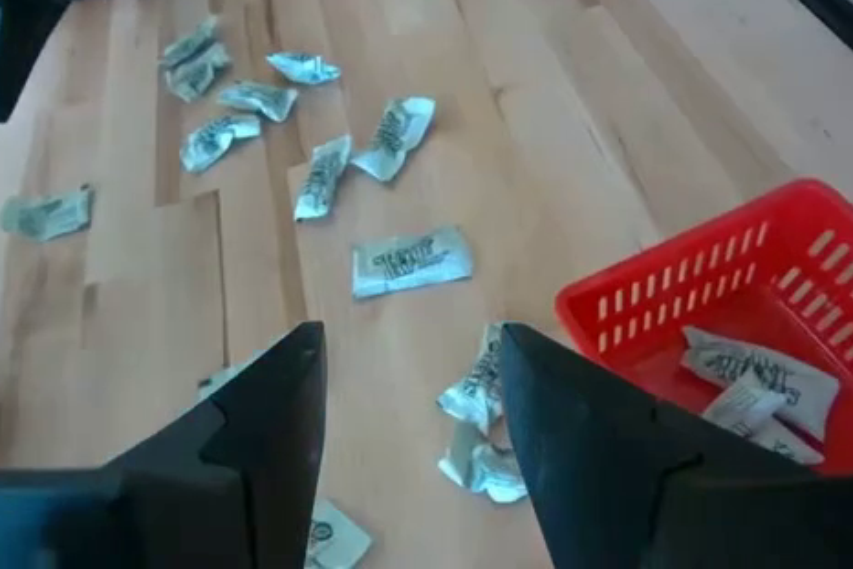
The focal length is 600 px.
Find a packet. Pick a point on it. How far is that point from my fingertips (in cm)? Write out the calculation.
Where the fingertips would meet: at (415, 348), depth ~ 11.0 cm
Packet: at (398, 264), depth ~ 30.2 cm
Forward = object depth - fingertip depth = 30.2 - 11.0 = 19.2 cm
Right of the fingertips ~ 0.9 cm
Down from the fingertips ~ -0.9 cm
Straight-line distance = sqrt(forward**2 + right**2 + down**2) = sqrt(19.2**2 + 0.9**2 + (-0.9)**2) = 19.2 cm
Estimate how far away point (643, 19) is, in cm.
36.3
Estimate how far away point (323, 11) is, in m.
0.438
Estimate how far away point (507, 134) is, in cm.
33.9
